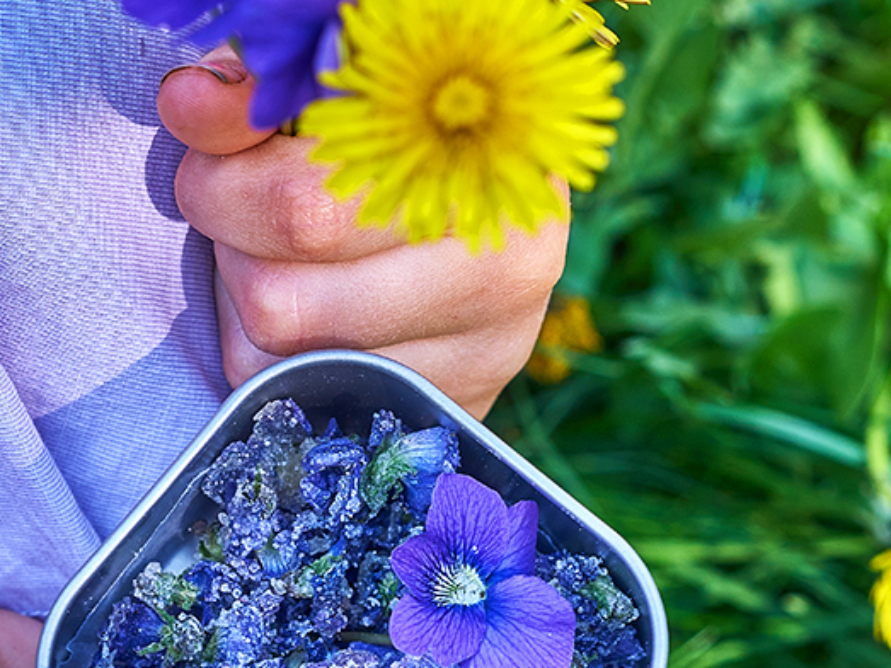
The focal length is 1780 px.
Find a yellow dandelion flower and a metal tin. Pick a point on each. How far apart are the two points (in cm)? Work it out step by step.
Yellow dandelion flower: at (464, 97), depth ≈ 21.5 cm
Metal tin: at (176, 547), depth ≈ 30.3 cm
Gap in the image plane ≈ 7.9 cm
Depth gap = 30.3 - 21.5 = 8.8 cm
Straight-line distance = √(gap in the image plane² + depth gap²) = √(7.9² + 8.8²) = 11.8 cm
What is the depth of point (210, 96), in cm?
28.3
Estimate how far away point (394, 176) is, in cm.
21.1
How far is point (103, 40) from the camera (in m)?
0.318
